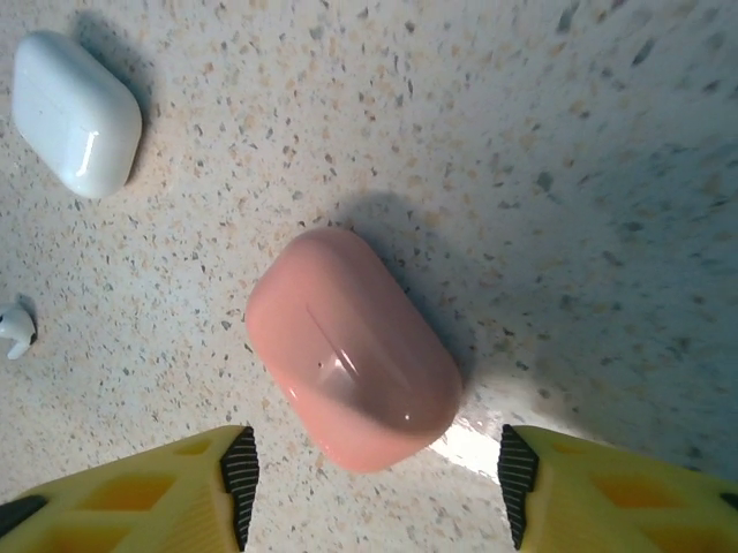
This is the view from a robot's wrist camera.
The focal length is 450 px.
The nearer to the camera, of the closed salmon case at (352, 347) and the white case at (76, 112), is the closed salmon case.
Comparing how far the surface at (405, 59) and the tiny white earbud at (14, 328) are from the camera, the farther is the tiny white earbud at (14, 328).
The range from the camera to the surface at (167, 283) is 16.8 cm.
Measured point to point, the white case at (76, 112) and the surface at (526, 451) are 16.4 cm apart.
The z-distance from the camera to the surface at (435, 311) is 11.3 cm.
